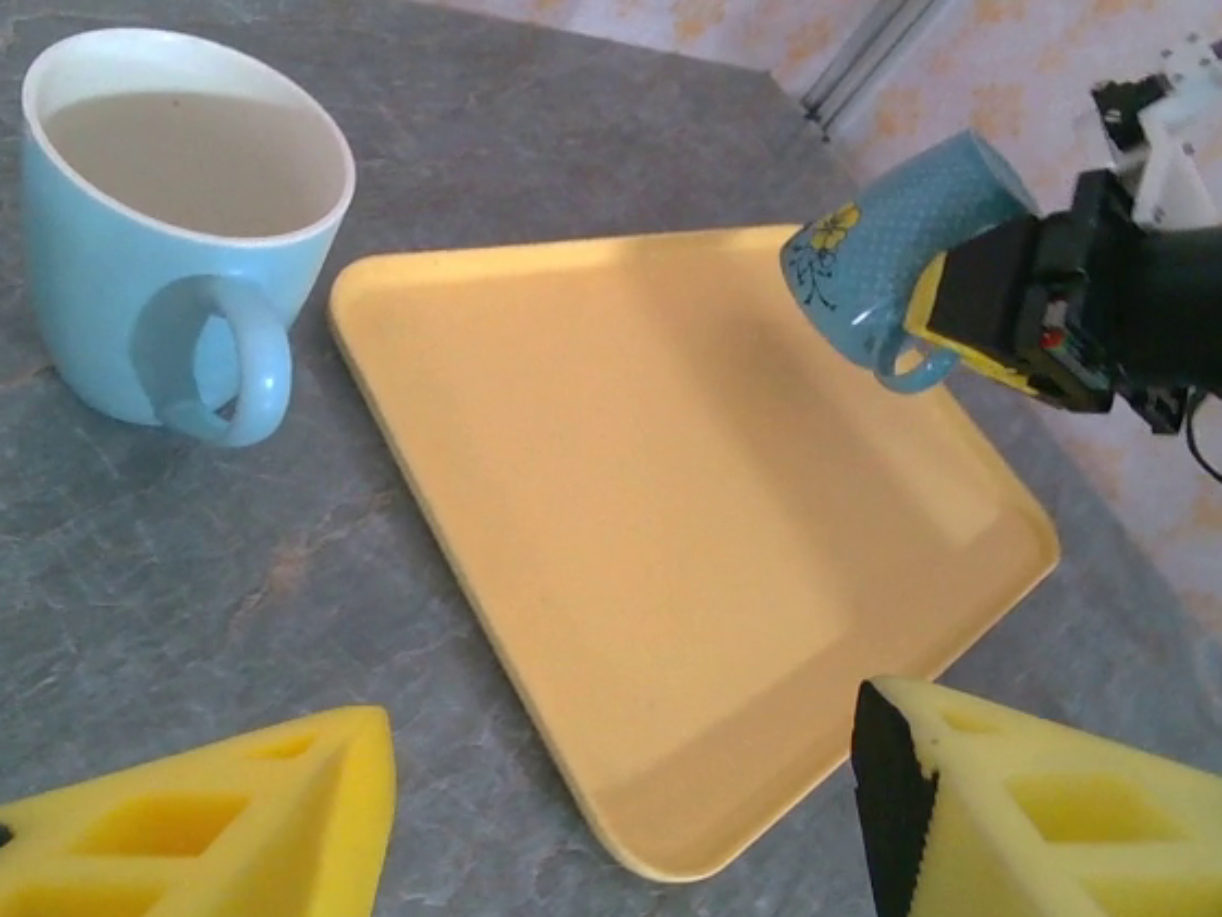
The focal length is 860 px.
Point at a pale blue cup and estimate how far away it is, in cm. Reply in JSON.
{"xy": [164, 231], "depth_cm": 20.5}
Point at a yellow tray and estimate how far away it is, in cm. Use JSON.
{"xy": [665, 536], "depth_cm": 37.1}
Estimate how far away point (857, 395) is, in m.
0.518
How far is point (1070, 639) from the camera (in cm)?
48.8
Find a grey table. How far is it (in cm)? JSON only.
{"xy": [55, 602], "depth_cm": 24.0}
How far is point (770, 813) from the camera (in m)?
0.310
